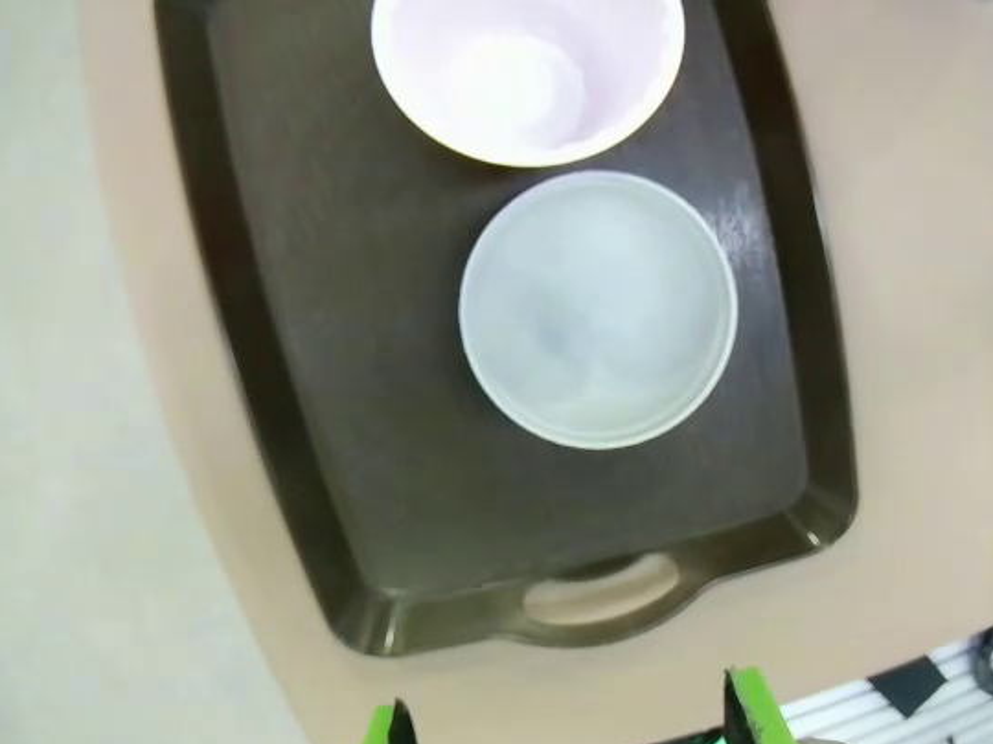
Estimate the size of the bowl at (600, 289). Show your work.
Physical size ≈ 12.7 cm
Edge pixels: (598, 171), (598, 449)
Size in pixels = 449 - 171 = 278 px
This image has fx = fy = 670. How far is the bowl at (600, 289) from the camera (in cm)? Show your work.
Distance from the camera = focal length * physical size / size in pixels = 670 * 12.7 / 278 = 30.6 cm
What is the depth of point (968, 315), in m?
0.36
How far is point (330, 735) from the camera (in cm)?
39.4
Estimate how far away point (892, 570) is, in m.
0.41
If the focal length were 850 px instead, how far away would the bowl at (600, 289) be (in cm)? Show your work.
Distance from the camera = focal length * physical size / size in pixels = 850 * 12.7 / 278 = 38.8 cm
